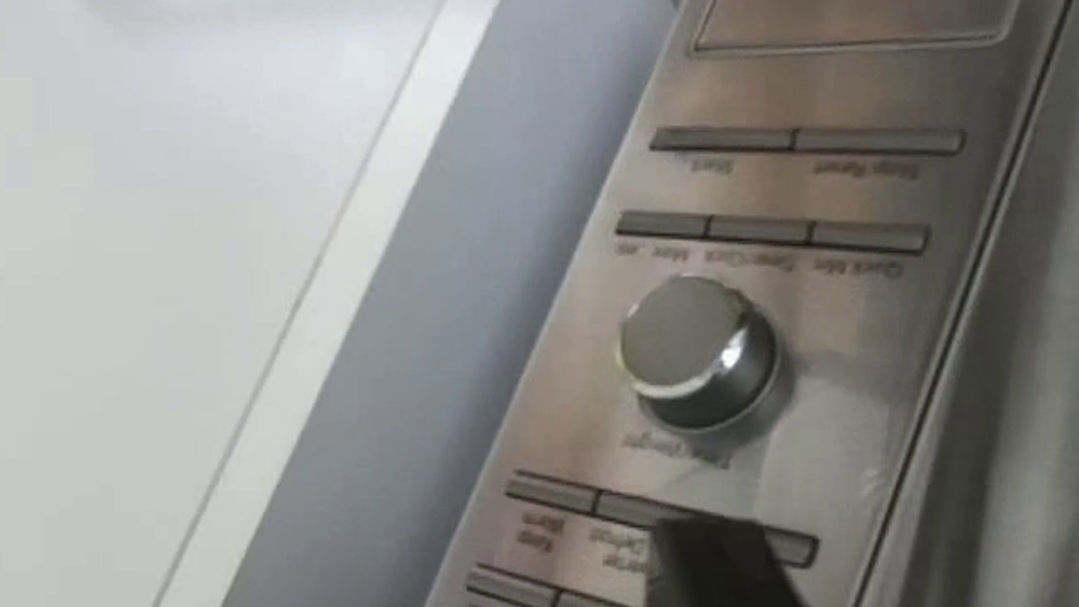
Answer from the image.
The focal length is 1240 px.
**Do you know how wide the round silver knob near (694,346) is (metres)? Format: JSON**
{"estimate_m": 0.031}

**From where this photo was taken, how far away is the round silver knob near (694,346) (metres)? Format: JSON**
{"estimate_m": 0.231}

